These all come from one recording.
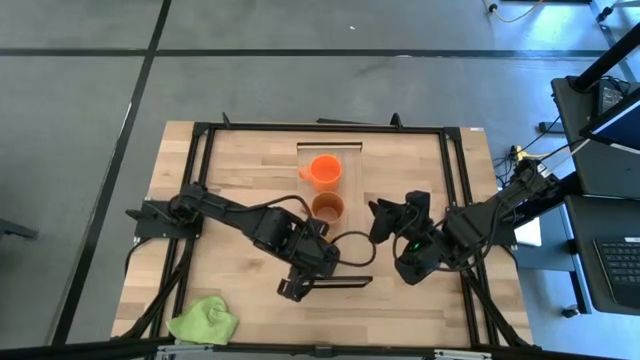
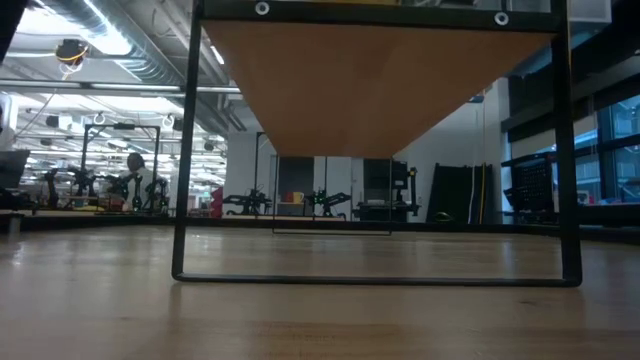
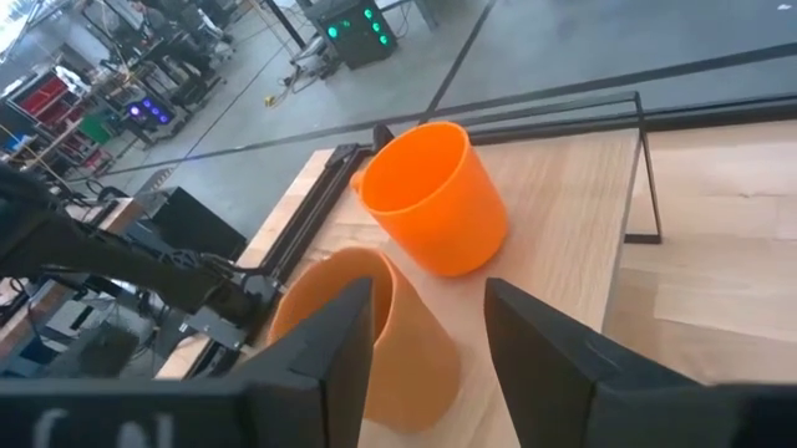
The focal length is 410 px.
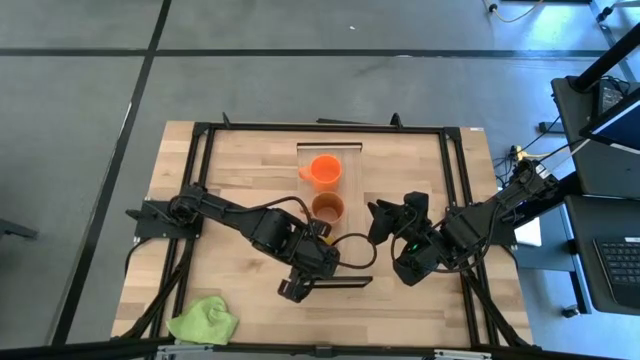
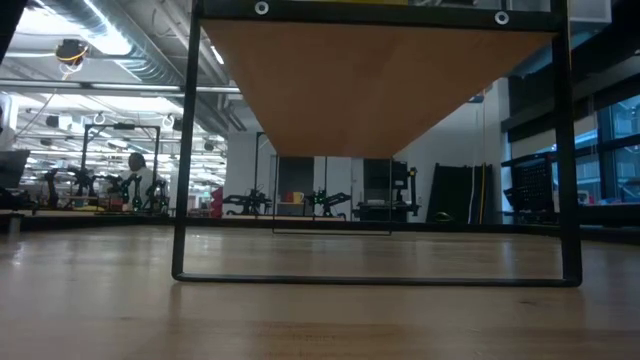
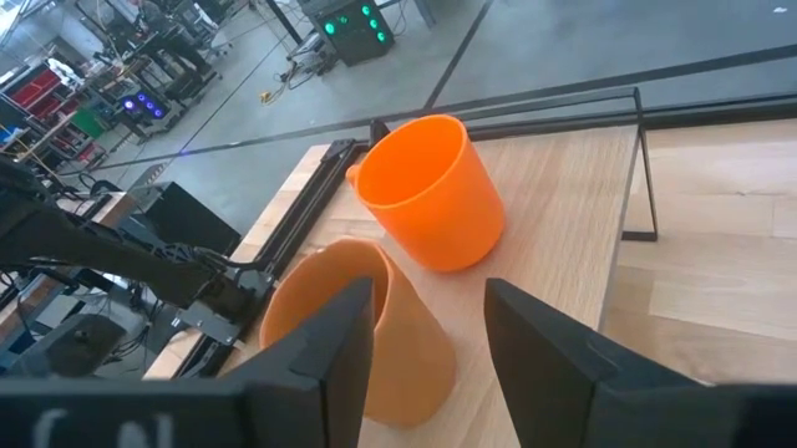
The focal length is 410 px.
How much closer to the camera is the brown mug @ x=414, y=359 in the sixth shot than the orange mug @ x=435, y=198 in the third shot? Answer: 3.8 centimetres.
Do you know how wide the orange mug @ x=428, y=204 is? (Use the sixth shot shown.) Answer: 8.2 centimetres.
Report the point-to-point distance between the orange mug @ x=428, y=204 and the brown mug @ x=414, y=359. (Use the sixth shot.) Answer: 9.4 centimetres.
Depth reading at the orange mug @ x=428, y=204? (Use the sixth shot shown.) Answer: 25.7 centimetres.
